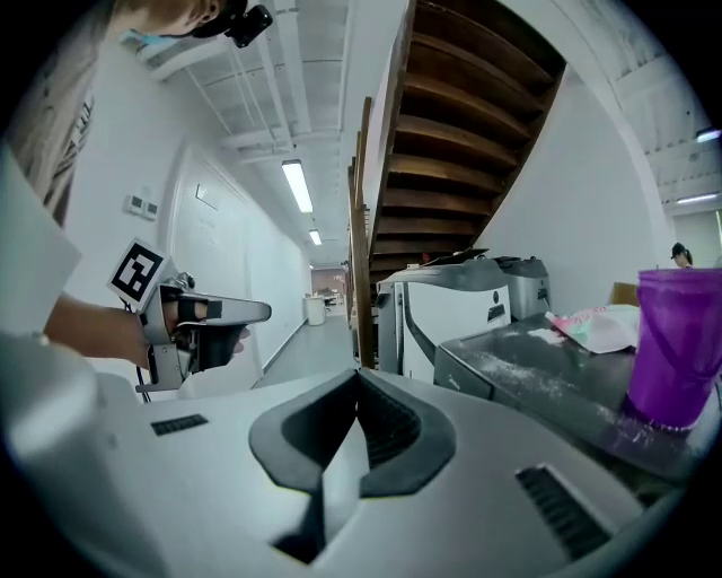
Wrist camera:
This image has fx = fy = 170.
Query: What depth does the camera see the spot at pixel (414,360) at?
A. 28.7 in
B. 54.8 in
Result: A
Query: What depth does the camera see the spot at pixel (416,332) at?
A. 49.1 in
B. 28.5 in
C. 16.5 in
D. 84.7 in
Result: B
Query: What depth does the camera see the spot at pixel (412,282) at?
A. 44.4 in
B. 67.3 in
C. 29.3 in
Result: C
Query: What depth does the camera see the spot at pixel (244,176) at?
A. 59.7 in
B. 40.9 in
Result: A
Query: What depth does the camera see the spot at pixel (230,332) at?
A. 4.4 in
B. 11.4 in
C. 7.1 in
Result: C
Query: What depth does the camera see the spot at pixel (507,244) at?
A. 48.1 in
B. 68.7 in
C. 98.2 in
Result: A
